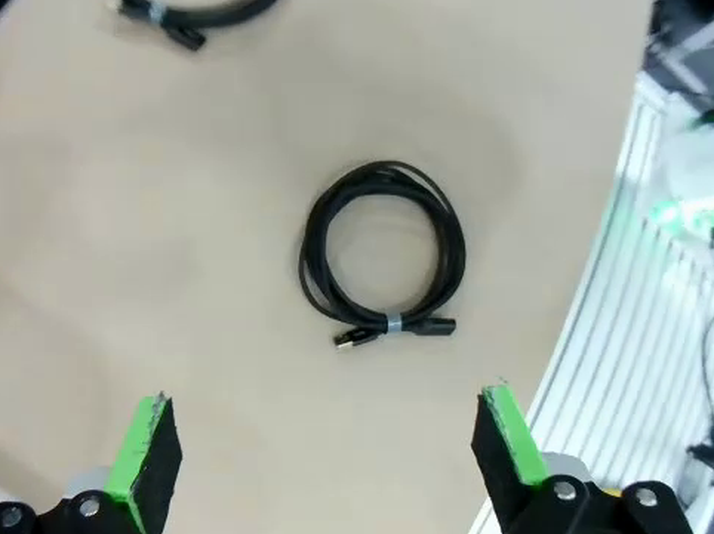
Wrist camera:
**Question:** Depth-wise, point x=113, y=531 or point x=342, y=234: which comes first?
**Answer:** point x=113, y=531

**Question:** Depth to point x=494, y=227, please. Use cm. Roughly is fine. Leave out the unit.
**Answer:** 46

**Question:** distance camera point x=477, y=206
Use cm. Roughly is fine. Leave out the unit.
**Answer:** 46

